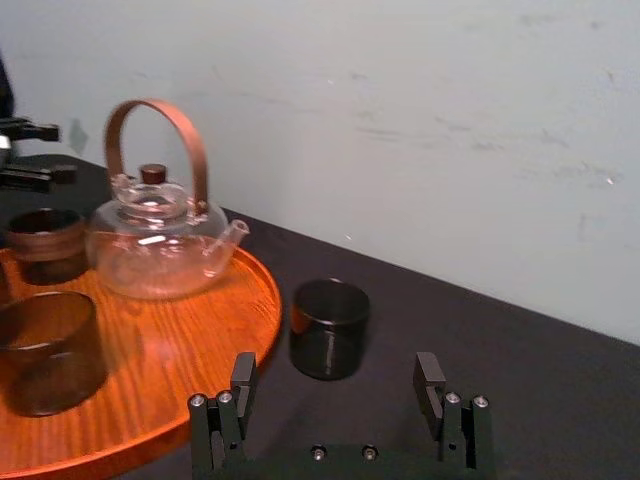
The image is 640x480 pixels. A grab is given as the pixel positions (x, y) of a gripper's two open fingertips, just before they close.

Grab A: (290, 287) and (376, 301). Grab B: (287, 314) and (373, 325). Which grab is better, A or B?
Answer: B

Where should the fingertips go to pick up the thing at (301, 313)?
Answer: [[279, 322], [379, 334]]

